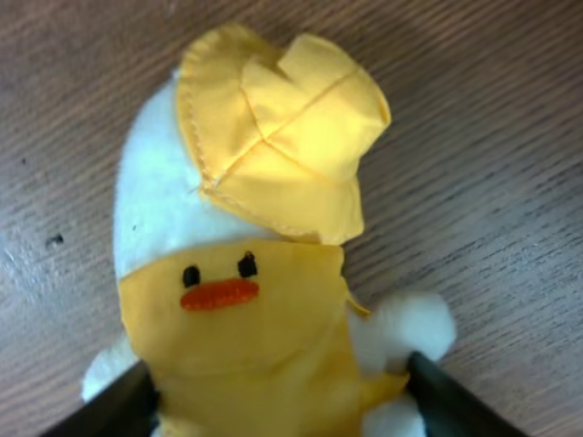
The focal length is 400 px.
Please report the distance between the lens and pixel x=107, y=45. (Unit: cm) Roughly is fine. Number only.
10
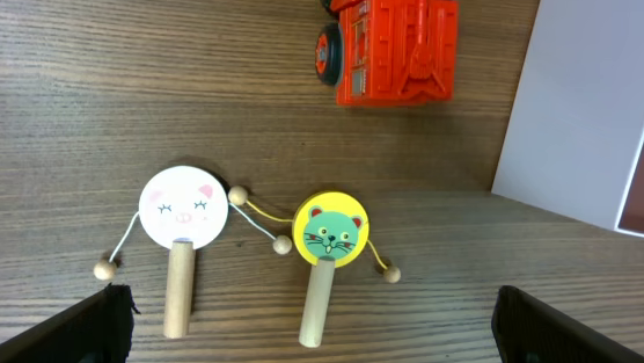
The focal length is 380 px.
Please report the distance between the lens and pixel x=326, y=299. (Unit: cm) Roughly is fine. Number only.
24
